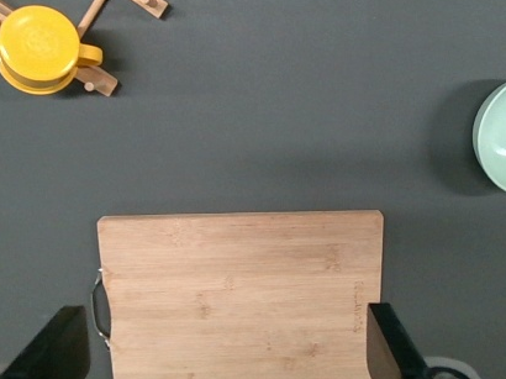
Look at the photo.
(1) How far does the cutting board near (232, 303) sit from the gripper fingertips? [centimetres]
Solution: The distance from the fingertips to the cutting board near (232, 303) is 42.8 centimetres.
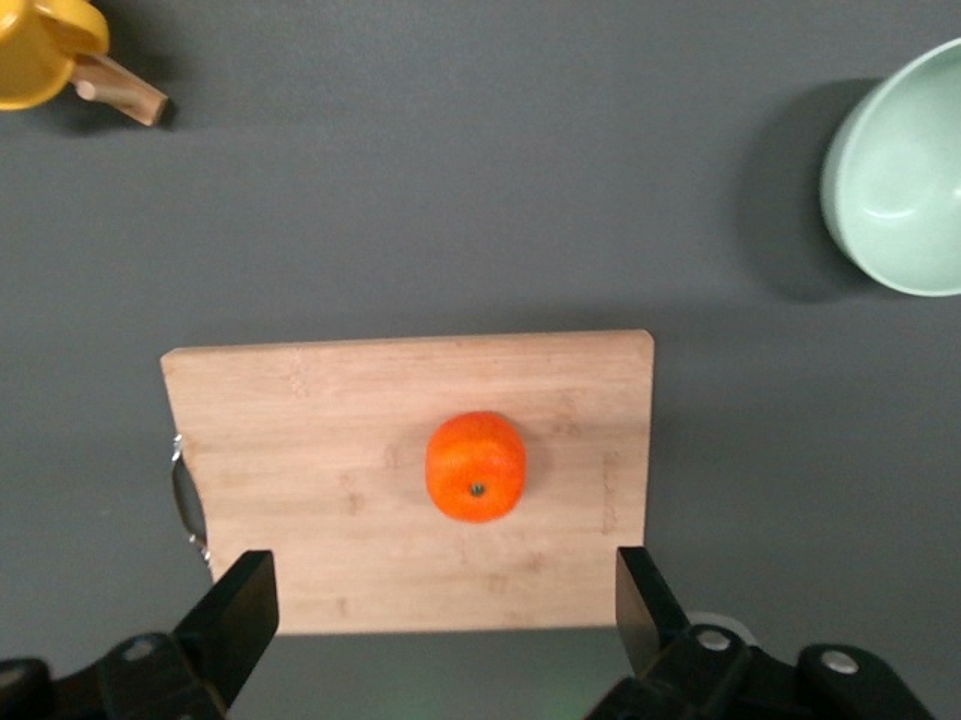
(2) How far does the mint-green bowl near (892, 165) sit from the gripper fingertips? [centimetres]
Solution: The distance from the fingertips to the mint-green bowl near (892, 165) is 36.7 centimetres.
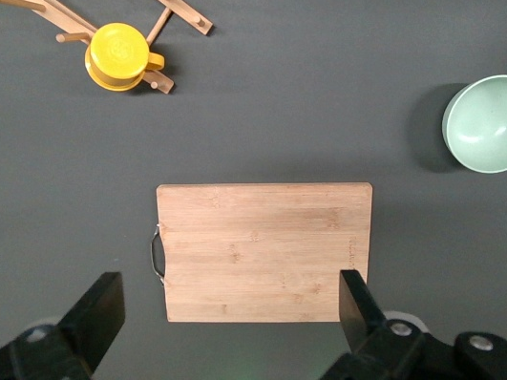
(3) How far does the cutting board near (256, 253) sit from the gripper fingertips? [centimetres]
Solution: The distance from the fingertips to the cutting board near (256, 253) is 43.7 centimetres.
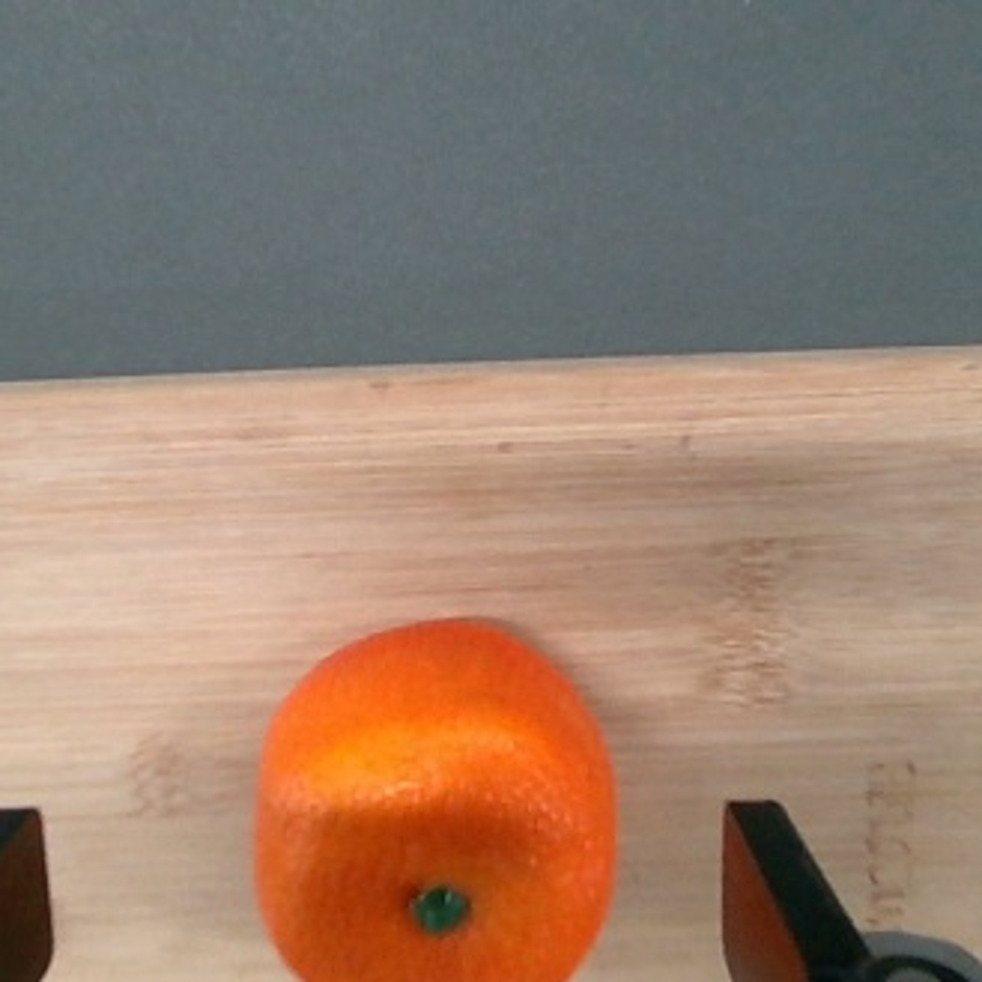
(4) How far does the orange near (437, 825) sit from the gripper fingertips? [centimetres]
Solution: The distance from the fingertips to the orange near (437, 825) is 2.4 centimetres.
